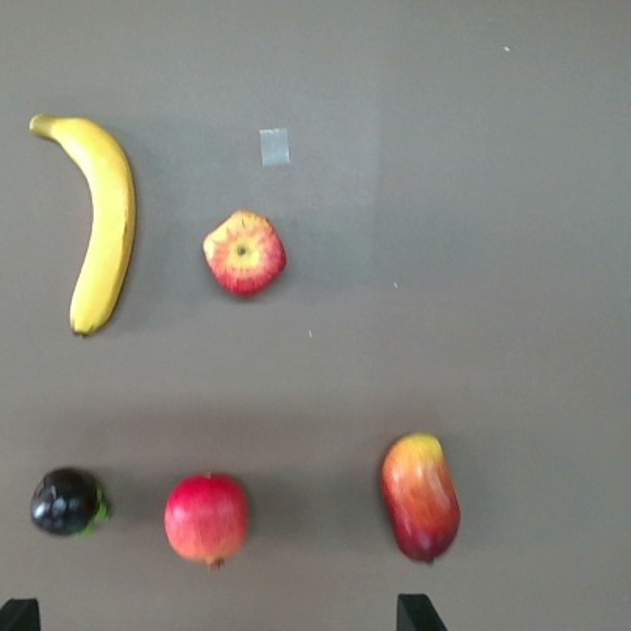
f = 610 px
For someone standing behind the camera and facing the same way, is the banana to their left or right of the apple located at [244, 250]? left
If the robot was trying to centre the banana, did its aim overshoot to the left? no
